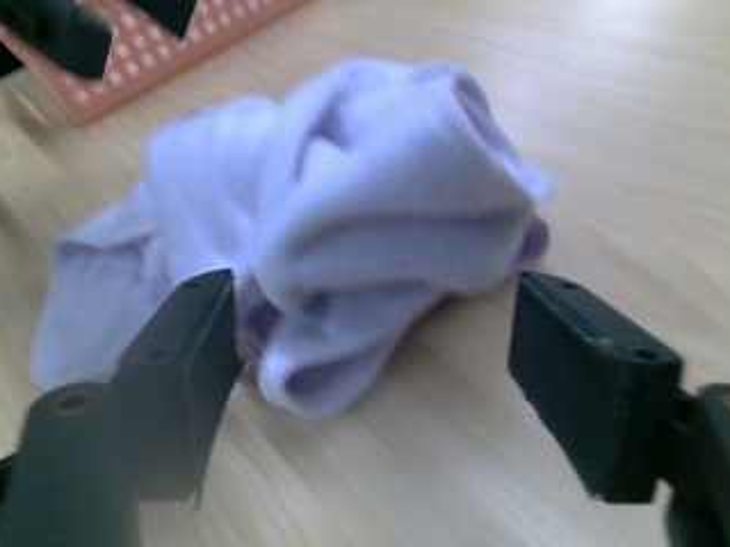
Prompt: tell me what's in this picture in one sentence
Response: a crumpled pale purple cloth lies on a light wooden surface between dark gripper fingers, with part of a reddish-pink object with pale dots in the top left corner.

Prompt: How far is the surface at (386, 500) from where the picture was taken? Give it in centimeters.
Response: 16.7 centimeters.

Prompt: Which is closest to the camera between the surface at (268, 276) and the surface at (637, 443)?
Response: The surface at (637, 443).

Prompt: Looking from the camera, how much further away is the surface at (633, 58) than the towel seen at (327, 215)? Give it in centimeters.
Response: 14.3 centimeters.

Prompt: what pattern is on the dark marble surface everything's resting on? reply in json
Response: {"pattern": "wood grain", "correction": "the surface is light wood, not dark marble"}

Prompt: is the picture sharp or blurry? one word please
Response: blurry

